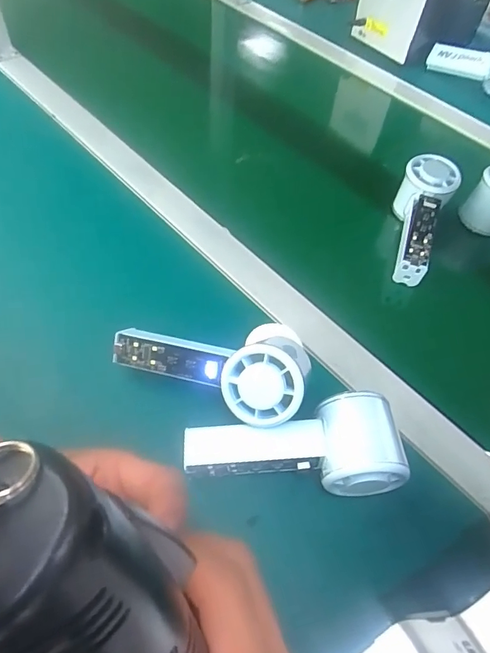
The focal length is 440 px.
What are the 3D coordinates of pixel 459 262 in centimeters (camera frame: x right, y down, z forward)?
(26.1, -7.8, 54.2)

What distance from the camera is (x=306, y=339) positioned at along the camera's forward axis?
40.4cm

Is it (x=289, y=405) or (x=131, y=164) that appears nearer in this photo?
(x=289, y=405)

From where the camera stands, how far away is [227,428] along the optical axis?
1.051ft

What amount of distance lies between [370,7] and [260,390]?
0.690m

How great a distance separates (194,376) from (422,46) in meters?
0.678

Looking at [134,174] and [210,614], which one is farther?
[134,174]

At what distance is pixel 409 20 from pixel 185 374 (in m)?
0.665

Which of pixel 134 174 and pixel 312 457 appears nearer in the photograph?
pixel 312 457

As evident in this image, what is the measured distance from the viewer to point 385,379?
38.6 centimetres

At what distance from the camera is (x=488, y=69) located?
65.4 cm

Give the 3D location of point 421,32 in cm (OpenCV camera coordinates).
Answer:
(27.0, -45.0, 68.1)

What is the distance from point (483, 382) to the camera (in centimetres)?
58.0

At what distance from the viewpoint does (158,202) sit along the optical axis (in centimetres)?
49.5

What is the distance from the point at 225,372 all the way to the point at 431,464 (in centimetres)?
17.6

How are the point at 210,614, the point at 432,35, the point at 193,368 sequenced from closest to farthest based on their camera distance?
the point at 210,614, the point at 193,368, the point at 432,35

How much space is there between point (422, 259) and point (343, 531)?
0.262 meters

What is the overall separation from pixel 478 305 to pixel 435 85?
394 millimetres

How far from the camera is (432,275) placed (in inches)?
22.19

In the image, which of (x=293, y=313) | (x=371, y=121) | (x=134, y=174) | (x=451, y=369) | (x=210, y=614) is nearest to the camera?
(x=210, y=614)

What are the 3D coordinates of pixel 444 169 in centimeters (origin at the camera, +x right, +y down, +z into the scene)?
(21.1, -16.6, 47.1)

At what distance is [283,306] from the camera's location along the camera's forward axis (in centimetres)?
43.2

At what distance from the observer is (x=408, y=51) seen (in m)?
0.702
